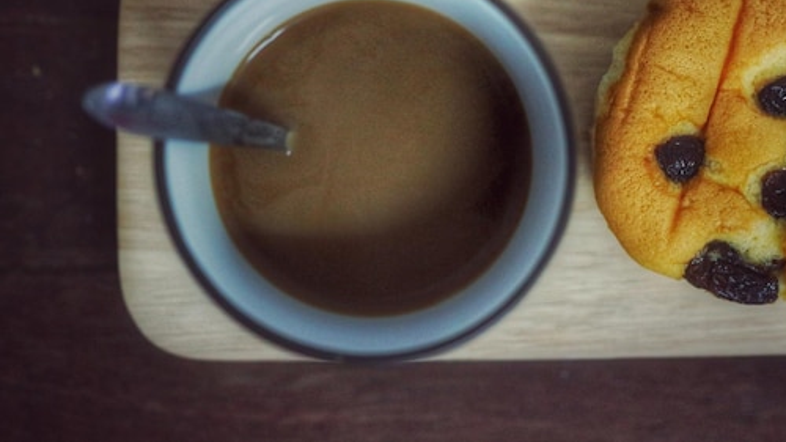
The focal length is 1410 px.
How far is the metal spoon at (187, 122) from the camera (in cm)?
26.8
